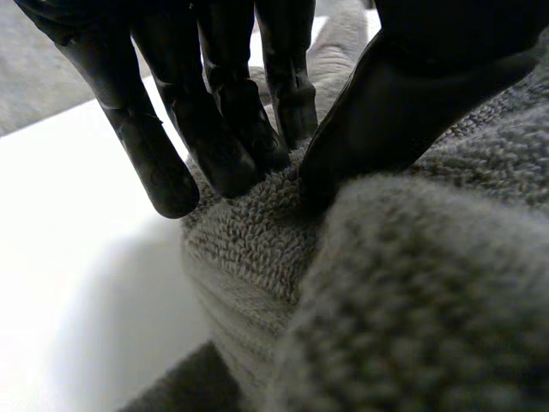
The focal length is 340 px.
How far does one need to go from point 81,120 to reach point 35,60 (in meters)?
0.12

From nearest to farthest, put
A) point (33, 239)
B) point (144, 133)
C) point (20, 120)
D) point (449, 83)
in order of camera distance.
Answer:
point (449, 83) → point (144, 133) → point (33, 239) → point (20, 120)

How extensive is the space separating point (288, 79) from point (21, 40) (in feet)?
1.58

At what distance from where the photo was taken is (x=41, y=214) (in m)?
0.25

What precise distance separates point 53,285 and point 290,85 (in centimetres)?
17.7

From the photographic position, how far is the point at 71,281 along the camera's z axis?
0.651 ft

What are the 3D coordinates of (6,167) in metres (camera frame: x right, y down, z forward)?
(-0.269, -0.041, 0.334)

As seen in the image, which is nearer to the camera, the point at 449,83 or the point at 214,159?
the point at 449,83

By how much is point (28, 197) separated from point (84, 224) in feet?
0.25

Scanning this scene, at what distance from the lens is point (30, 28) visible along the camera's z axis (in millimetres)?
440

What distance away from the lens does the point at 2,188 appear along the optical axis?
0.29 meters

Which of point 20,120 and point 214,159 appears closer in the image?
point 214,159

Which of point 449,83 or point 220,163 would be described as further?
point 220,163

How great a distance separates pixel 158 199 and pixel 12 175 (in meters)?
0.29

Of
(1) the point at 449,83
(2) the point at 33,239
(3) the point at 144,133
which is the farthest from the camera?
(2) the point at 33,239

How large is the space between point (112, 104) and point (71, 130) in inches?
13.44

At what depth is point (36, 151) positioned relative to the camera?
35.8 cm

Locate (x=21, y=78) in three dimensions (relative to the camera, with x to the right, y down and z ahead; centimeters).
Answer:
(-33.6, -17.3, 44.3)

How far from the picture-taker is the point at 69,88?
49.0 centimetres

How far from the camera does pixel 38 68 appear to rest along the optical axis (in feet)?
1.49

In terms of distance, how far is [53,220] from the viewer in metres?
0.24

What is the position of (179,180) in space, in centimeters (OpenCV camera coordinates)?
(-3.3, -1.0, 11.8)

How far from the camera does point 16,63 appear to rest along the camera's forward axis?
0.44 m
